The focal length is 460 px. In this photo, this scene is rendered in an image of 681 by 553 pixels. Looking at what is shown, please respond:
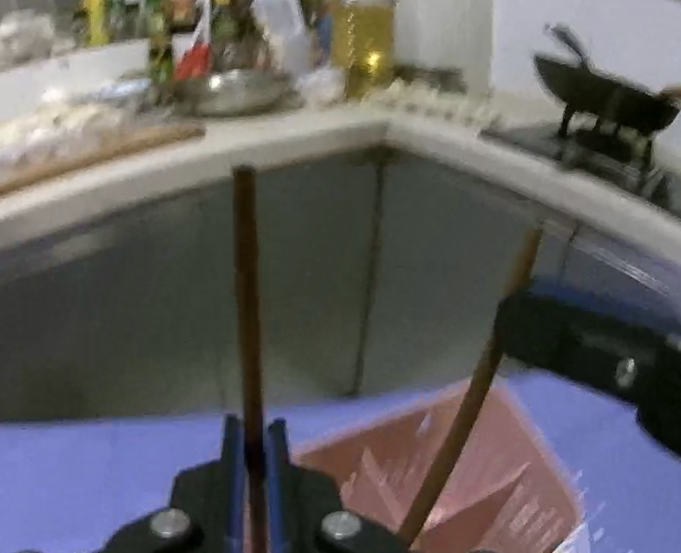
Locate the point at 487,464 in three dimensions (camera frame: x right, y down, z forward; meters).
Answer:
(0.087, 0.102, 0.239)

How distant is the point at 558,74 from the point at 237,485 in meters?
0.820

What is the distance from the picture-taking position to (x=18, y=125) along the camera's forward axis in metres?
0.535

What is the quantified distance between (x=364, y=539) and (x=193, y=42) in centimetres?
111.6

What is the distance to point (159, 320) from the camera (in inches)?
24.76

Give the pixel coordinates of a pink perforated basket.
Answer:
[492,452]

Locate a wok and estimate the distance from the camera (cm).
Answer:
(612,100), 62.5 cm

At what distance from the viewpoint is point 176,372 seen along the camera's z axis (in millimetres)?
690

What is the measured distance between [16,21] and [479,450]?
1.101m

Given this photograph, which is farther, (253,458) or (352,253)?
(352,253)

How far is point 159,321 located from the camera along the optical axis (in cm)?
62.9

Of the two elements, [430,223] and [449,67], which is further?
[449,67]

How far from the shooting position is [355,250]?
0.900 m

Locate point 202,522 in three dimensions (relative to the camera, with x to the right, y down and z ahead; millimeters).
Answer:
(-24, 45, 73)

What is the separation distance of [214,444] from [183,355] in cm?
39.5

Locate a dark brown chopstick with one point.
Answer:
(246, 271)

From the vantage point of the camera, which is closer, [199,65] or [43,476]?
[43,476]

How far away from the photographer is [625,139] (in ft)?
2.538

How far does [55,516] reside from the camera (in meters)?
0.237

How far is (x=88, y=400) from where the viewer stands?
1.909 ft
